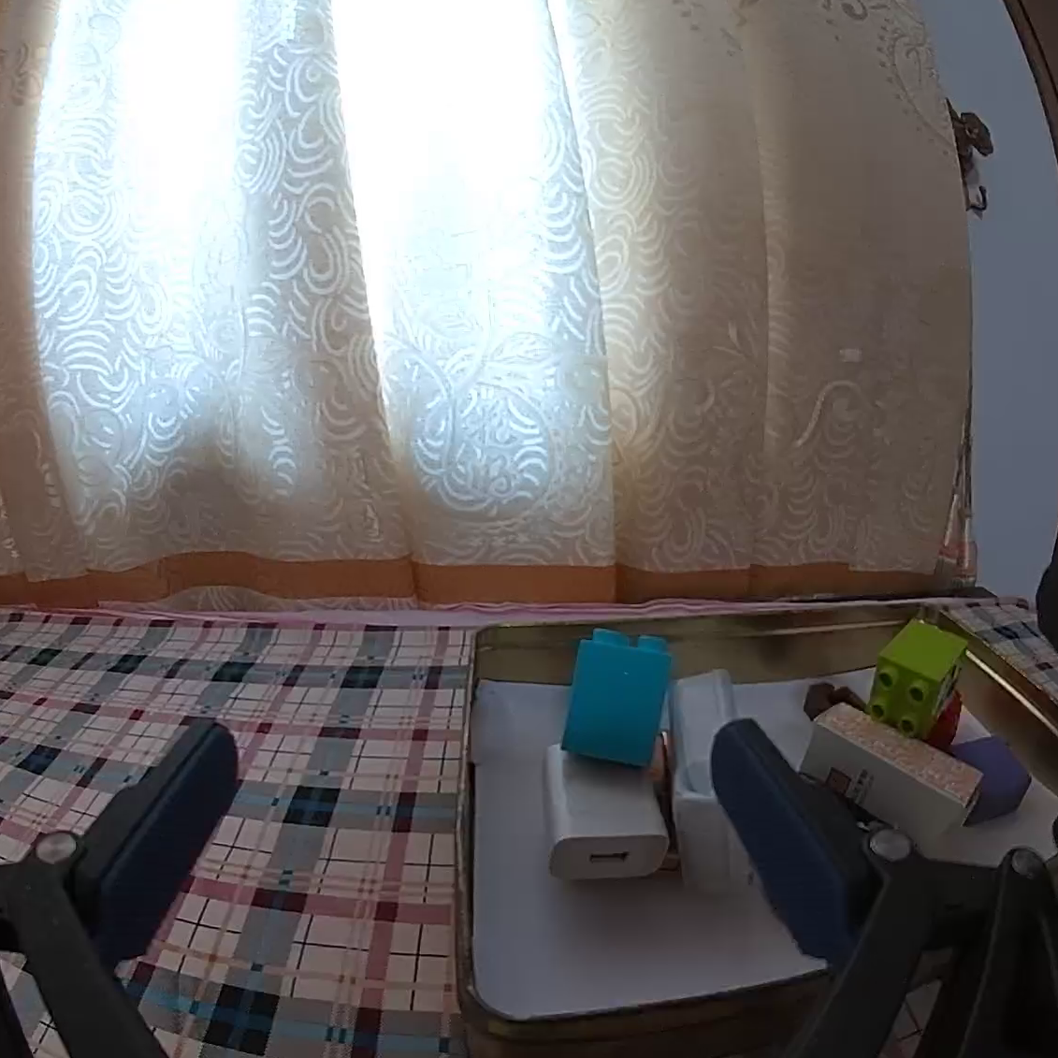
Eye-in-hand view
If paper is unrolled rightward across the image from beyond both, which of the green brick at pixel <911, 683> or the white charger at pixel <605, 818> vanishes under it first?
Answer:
The white charger
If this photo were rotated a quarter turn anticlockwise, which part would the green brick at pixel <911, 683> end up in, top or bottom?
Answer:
Top
